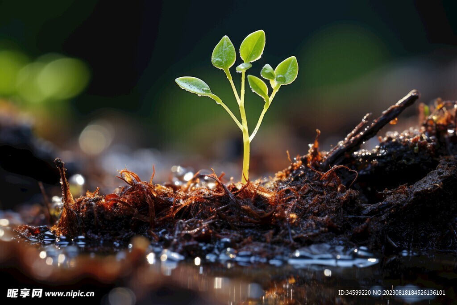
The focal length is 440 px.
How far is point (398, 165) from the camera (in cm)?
19.3
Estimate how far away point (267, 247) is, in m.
0.139
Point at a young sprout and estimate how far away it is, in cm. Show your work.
Position in the image: (255, 83)
Edge pixels: (242, 180), (250, 34)
Span in pixels = √((250 - 242)² + (180 - 34)²) = 146 px
True span ≈ 5.8 cm
Depth = focal length · true span / span in pixels = 440 · 5.8 / 146 = 17.5 cm
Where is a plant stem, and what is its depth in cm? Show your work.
Position in the image: (245, 133)
Edge pixels: (242, 72), (246, 181)
Span in pixels = √((246 - 242)² + (181 - 72)²) = 109 px
True span ≈ 4.4 cm
Depth = focal length · true span / span in pixels = 440 · 4.4 / 109 = 17.8 cm
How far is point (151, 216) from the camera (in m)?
0.156
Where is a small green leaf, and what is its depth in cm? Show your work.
Position in the image: (193, 85)
Edge pixels: (176, 78), (211, 92)
Span in pixels = √((211 - 176)² + (92 - 78)²) = 38 px
True span ≈ 1.5 cm
Depth = focal length · true span / span in pixels = 440 · 1.5 / 38 = 17.4 cm
